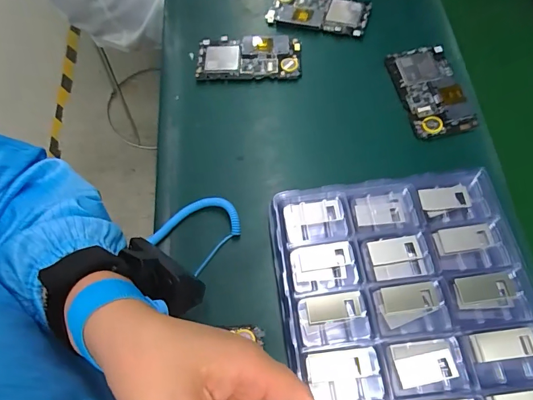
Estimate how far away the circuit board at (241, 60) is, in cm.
48.0
